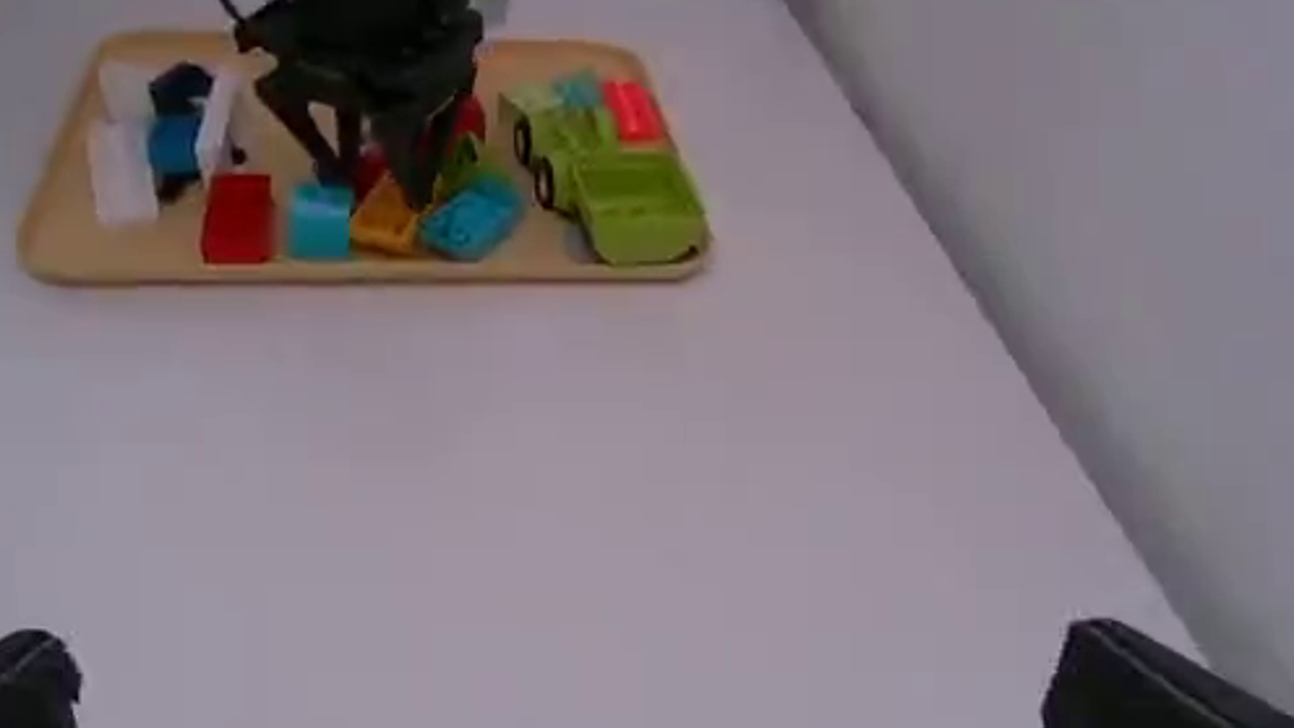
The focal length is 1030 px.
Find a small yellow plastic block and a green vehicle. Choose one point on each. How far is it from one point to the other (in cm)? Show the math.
Small yellow plastic block: at (382, 225), depth ≈ 55.1 cm
Green vehicle: at (637, 194), depth ≈ 59.0 cm
Offset in the image plane ≈ 14.2 cm
Depth offset = 59.0 − 55.1 = 3.9 cm
Total distance = √(offset in the image plane² + depth offset²) = √(14.2² + 3.9²) = 14.7 cm
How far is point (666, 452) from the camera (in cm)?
48.1
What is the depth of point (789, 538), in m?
0.451
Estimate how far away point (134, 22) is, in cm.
74.0
